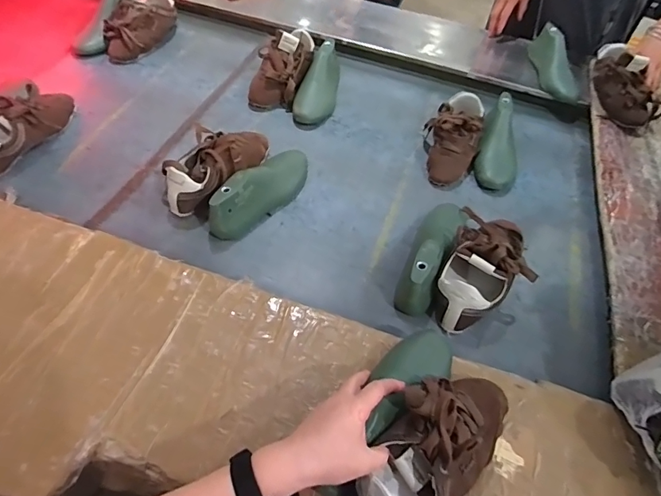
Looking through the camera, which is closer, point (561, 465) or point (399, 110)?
point (561, 465)

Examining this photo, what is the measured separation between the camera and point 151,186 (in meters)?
0.821

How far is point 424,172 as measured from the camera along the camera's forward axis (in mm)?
910

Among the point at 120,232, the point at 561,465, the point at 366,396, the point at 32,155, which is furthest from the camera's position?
the point at 32,155

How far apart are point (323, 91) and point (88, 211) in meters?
0.552

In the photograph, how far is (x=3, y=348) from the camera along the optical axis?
57.2cm

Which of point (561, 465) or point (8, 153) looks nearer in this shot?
point (561, 465)

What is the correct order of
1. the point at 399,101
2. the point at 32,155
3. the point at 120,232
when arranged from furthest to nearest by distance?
the point at 399,101 > the point at 32,155 > the point at 120,232

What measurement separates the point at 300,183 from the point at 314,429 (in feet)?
1.725

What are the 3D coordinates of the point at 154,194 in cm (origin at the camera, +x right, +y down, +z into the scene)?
(-32.7, -10.0, 80.9)

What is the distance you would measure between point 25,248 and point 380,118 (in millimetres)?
713

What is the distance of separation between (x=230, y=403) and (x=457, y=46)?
4.715ft

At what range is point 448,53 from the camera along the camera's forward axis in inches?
60.22

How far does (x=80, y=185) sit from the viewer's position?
0.813 meters

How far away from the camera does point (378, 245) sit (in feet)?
2.566

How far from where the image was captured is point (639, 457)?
548 millimetres

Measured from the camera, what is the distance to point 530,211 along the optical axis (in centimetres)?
85.2

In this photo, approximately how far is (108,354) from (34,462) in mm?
137

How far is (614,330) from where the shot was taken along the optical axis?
680 mm

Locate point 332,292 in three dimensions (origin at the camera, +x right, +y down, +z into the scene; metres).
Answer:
(0.003, 0.074, 0.720)

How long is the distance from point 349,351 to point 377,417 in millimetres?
137

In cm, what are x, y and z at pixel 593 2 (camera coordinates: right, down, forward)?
(65.7, -61.5, 109.0)

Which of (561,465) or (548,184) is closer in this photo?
(561,465)
